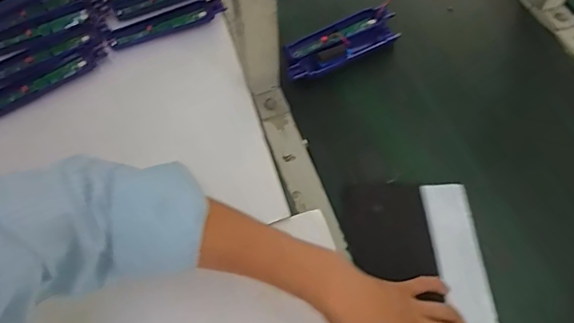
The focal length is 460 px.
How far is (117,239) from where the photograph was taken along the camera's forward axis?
0.379 meters

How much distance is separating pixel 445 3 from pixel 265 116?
0.350 m

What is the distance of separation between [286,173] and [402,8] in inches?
12.80

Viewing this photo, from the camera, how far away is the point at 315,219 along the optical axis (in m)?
0.517

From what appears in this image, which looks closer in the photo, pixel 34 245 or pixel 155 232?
pixel 34 245

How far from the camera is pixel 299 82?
605 millimetres

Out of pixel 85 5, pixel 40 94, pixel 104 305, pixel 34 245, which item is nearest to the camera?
pixel 34 245

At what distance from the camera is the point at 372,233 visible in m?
0.520

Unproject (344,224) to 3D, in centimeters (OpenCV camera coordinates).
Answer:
(6.4, 7.0, 51.8)

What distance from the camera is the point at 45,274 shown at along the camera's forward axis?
0.335 metres

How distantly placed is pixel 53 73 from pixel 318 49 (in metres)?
0.351

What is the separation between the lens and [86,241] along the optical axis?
0.339 meters

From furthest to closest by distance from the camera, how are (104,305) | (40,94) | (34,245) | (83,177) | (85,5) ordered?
(85,5)
(40,94)
(104,305)
(83,177)
(34,245)

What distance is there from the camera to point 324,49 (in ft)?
2.076

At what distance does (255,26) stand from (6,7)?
40.2 cm

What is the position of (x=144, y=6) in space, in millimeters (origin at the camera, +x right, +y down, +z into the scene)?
(-206, -224, 659)

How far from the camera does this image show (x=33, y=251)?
1.026 ft

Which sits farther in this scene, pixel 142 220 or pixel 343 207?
pixel 343 207

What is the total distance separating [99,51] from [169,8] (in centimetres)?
11.9

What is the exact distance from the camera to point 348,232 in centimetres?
51.7

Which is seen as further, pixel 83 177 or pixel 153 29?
pixel 153 29

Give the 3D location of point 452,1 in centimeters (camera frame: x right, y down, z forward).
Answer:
(25.7, -24.8, 70.3)

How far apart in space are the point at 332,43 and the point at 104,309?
43.5cm
